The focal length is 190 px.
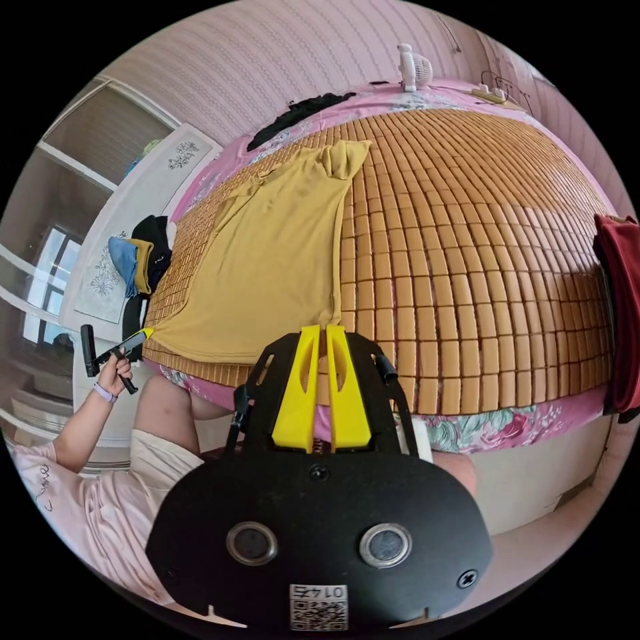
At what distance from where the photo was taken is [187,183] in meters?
1.043

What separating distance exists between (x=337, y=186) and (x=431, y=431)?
1.467ft

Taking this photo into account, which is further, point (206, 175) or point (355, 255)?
point (206, 175)

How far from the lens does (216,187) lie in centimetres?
75.3

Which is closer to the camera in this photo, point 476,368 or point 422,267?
point 476,368

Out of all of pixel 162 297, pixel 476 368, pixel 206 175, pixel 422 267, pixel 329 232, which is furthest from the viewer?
pixel 206 175

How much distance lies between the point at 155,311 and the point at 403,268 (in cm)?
93.9

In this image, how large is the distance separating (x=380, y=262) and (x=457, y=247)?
0.385ft

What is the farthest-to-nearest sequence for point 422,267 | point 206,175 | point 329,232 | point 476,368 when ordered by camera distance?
point 206,175 → point 329,232 → point 422,267 → point 476,368

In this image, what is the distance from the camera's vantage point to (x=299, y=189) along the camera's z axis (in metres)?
0.357

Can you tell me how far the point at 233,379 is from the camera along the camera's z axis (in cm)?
31.3

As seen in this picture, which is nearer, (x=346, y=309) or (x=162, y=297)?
(x=346, y=309)

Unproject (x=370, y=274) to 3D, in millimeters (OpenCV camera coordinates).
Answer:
(71, -72, 251)

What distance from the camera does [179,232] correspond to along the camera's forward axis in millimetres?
796

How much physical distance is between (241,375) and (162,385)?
1.416ft

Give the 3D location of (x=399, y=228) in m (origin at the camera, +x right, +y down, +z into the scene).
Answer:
(0.123, -0.150, 0.250)

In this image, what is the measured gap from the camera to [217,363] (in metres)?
0.343

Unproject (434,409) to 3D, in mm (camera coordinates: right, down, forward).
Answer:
(132, 95, 178)

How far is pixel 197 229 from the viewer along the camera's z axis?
25.06 inches

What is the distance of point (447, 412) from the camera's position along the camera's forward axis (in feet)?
0.559

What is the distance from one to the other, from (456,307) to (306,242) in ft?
0.837

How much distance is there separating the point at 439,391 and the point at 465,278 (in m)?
0.146

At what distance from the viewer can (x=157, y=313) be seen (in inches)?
24.24
